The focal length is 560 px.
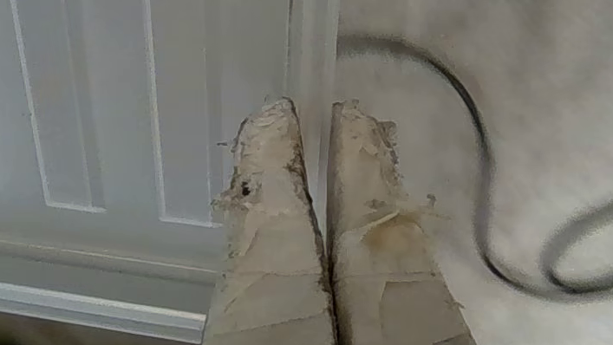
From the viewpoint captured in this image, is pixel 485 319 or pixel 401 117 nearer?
pixel 401 117

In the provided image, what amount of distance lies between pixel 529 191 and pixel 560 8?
0.148 m

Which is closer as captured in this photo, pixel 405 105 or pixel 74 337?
pixel 405 105

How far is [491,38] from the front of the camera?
1.280ft

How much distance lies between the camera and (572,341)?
0.569 metres

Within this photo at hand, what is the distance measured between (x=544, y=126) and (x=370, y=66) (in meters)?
0.147

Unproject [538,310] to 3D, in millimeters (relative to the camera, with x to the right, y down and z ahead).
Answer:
(215, 128, 539)

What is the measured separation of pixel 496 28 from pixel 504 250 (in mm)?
201

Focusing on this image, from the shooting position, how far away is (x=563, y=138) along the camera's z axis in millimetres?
440

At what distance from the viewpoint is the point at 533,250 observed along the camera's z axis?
498 mm

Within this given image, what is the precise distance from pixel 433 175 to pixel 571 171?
0.112 m

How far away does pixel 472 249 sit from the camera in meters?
0.489

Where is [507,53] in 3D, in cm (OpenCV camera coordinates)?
(13.9, -8.3, 39.7)

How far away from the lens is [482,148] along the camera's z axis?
0.436m

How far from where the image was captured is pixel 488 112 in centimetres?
42.0

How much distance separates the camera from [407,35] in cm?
38.1

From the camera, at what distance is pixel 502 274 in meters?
0.509

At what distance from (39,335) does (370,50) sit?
1.254 feet

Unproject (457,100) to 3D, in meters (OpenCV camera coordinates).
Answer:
(0.108, -0.053, 0.412)

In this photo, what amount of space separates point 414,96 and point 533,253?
0.196 meters
